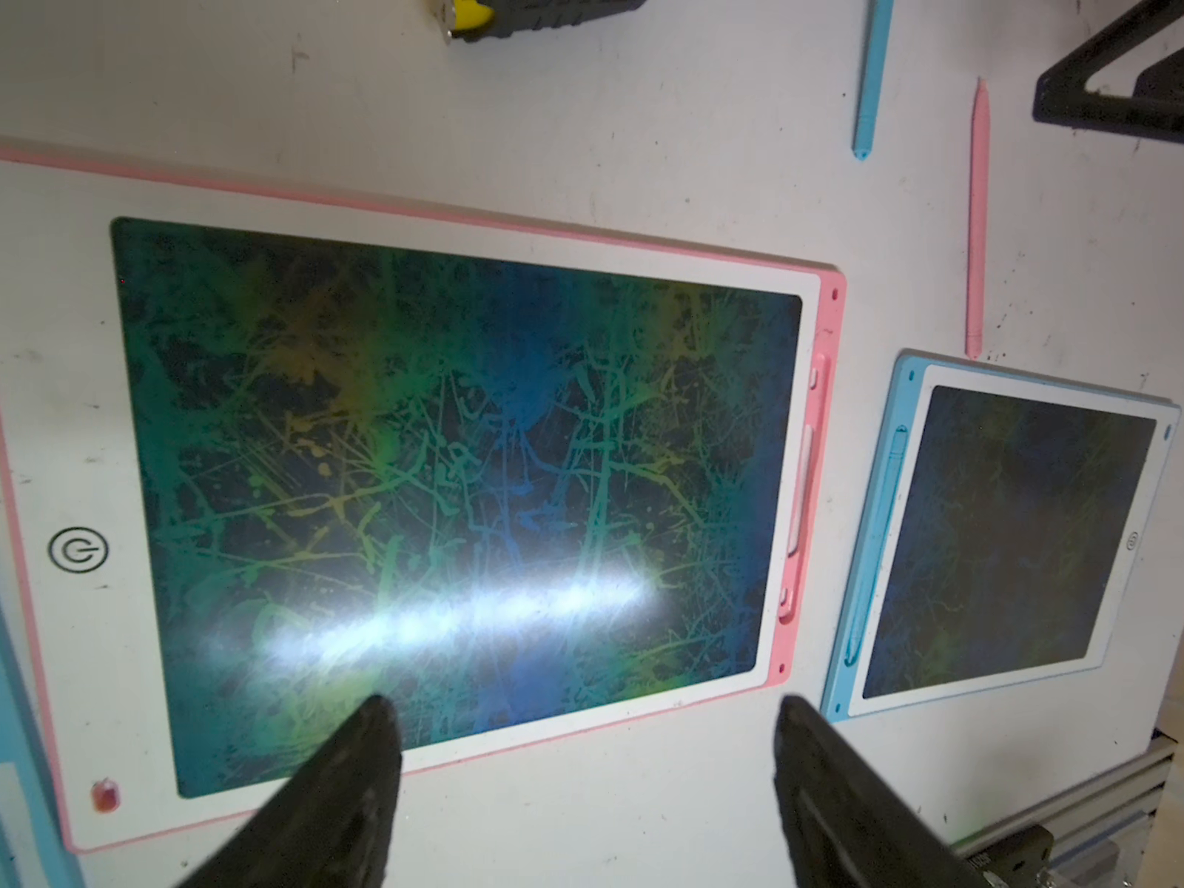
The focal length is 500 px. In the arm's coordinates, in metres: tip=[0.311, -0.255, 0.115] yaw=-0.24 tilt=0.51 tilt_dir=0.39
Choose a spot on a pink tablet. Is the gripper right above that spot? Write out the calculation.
Pink tablet: pixel (2, 345)
Where the gripper would land: (478, 541)
Error right in the image ≈ -0.119 m
Error up in the image ≈ 0.068 m
Image right, in the arm's axes = (cos(yaw), sin(yaw)) = (cos(-0.24), sin(-0.24)) = (0.971, -0.238)
Image up, in the arm's axes = (-sin(yaw), cos(yaw)) = (0.238, 0.971)
Move = error right × image right + error up × image up = -0.119 × (0.971, -0.238) + 0.068 × (0.238, 0.971) = (-0.099, 0.094) m
Goal = tip + move = (0.311, -0.255) + (-0.099, 0.094) = (0.212, -0.161) m
Distance to move = √((-0.099)² + 0.094²) = 0.137 m
Lined up (within 0.02 m)? 0.137 ≥ 0.02, so no
